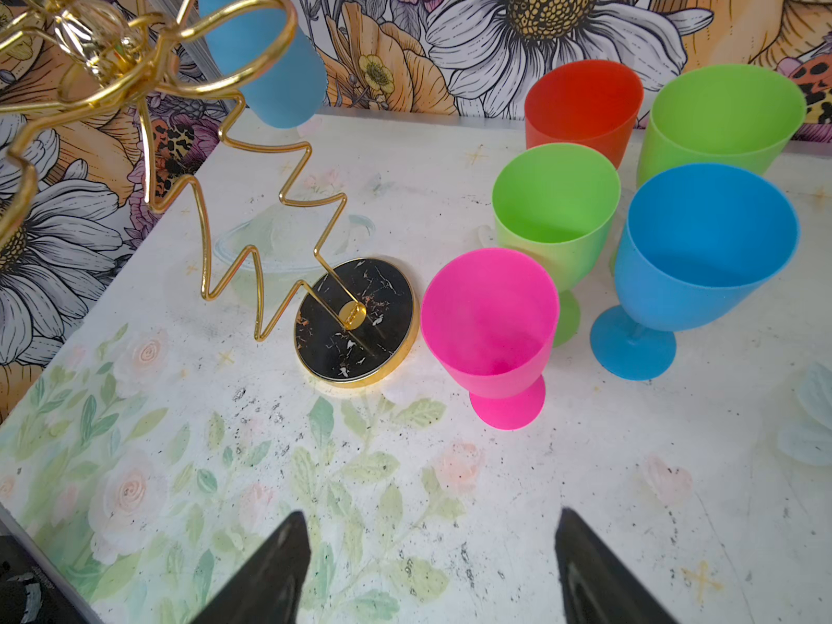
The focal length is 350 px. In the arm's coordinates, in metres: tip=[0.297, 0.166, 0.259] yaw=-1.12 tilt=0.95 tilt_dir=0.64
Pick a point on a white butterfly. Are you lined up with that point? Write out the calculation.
White butterfly: pixel (821, 442)
Where the gripper would land, going straight down: (498, 518)
Offset right in the image ≈ 0.261 m
Offset up in the image ≈ 0.050 m
Image right, in the arm's axes = (cos(yaw), sin(yaw)) = (cos(-1.12), sin(-1.12)) = (0.436, -0.900)
Image up, in the arm's axes = (-sin(yaw), cos(yaw)) = (0.900, 0.436)
Move = offset right × image right + offset up × image up = 0.261 × (0.436, -0.900) + 0.050 × (0.900, 0.436) = (0.159, -0.213) m
Target = tip + move = (0.297, 0.166) + (0.159, -0.213) = (0.456, -0.047) m
Distance to move = √(0.159² + (-0.213)²) = 0.266 m
Lined up (within 0.02 m)? 0.266 ≥ 0.02, so no
